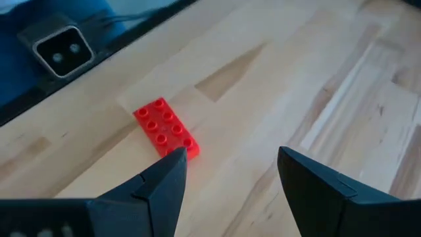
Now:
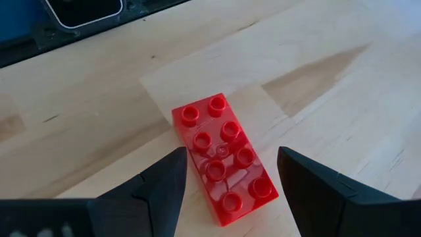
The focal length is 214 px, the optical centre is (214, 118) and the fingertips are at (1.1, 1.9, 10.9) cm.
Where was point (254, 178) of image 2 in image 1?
[183, 139]
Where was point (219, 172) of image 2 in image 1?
[162, 140]
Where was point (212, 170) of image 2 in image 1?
[158, 140]
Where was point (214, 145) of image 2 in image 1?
[159, 126]
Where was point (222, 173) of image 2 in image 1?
[164, 140]
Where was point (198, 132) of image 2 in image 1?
[149, 121]
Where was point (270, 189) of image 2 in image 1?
[191, 143]
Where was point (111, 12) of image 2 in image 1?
[87, 59]
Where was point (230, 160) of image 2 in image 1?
[168, 132]
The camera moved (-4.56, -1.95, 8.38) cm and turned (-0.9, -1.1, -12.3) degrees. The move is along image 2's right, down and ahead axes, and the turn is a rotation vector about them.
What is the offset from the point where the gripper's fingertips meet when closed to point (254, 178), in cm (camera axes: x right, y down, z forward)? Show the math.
Same point in image 1: (183, 139)
Lens distortion: small
With the camera's turn undone = (183, 139) rotated by (0.9, 1.1, 12.3) degrees = (184, 129)
Shift in x = 184 - 254 = -70 px
Pixels from centre = 184 - 214 = -30 px
Depth = (focal length * move right - pixels from centre * move ahead) / shift = (214 * (-4.56) - (-30) * 8.38) / (-70) = (-975.84 - (-251.4)) / (-70) = -724.44 / (-70) = 10.3 cm
Right of the camera = (x - centre x) * depth / focal length = (254 - 214) * 10.3 / 214 = 1.9 cm
Down from the camera = (y - centre y) * depth / focal length = (178 - 118) * 10.3 / 214 = 2.9 cm
From the fingertips = (right, down, depth) - fingertips = (1.9, 2.9, 10.3) - (1.1, 1.9, 10.9) = (0.8, 1.0, -0.6) cm
Between the fingers? yes
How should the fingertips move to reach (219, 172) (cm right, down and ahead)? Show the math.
Same point in image 1: (162, 140)
Lens distortion: small
With the camera's turn undone = (162, 140) rotated by (0.9, 1.1, 12.3) degrees = (163, 125)
Shift in x = 163 - 219 = -56 px
Pixels from centre = 163 - 214 = -51 px
Depth = (focal length * move right - pixels from centre * move ahead) / shift = (214 * (-4.56) - (-51) * 8.38) / (-56) = (-975.84 - (-427.38)) / (-56) = -548.46 / (-56) = 9.8 cm
Right of the camera = (x - centre x) * depth / focal length = (219 - 214) * 9.8 / 214 = 0.2 cm
Down from the camera = (y - centre y) * depth / focal length = (172 - 118) * 9.8 / 214 = 2.5 cm
From the fingertips = (right, down, depth) - fingertips = (0.2, 2.5, 9.8) - (1.1, 1.9, 10.9) = (-0.9, 0.6, -1.1) cm
Between the fingers? yes
